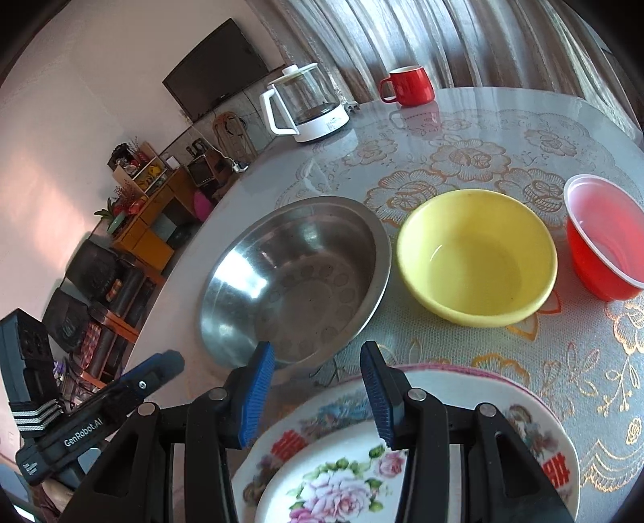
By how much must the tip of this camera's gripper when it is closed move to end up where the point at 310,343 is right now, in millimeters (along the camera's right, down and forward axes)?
(-4, 14, 64)

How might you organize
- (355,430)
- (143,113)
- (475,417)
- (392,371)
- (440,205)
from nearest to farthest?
(475,417), (392,371), (355,430), (440,205), (143,113)

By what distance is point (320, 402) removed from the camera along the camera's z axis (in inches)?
4.88

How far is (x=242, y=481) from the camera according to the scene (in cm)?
10.9

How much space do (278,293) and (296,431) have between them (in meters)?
0.14

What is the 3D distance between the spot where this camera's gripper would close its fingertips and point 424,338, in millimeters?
81

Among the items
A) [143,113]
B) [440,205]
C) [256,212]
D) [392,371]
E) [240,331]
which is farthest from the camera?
[143,113]

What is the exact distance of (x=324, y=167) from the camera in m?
0.38

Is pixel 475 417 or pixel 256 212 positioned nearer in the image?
pixel 475 417

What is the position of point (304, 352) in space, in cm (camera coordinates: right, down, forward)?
(-0.9, 5.7, 19.0)

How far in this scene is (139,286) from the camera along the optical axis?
2.08 meters

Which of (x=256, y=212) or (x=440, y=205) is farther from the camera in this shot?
(x=256, y=212)

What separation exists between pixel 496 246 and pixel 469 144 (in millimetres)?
203

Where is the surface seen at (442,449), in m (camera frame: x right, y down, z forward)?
(0.035, 0.046, 0.048)

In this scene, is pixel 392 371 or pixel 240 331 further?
pixel 240 331

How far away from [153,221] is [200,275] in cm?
247.5

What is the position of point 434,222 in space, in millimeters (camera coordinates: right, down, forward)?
(93, -45, 173)

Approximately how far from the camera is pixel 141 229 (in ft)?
6.73

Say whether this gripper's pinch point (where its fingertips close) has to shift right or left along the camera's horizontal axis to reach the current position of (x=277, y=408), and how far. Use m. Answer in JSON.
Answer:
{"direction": "left", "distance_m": 0.031}

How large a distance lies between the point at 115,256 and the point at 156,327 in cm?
248.8

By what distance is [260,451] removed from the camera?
11.9 cm

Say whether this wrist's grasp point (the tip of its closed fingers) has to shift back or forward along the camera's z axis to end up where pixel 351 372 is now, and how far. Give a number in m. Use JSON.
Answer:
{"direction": "forward", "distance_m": 0.039}

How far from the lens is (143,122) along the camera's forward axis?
184.4cm

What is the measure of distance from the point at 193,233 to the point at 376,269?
9.587 ft

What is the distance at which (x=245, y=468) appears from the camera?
4.47 inches

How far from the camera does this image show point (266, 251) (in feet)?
0.77

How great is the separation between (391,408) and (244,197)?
465 millimetres
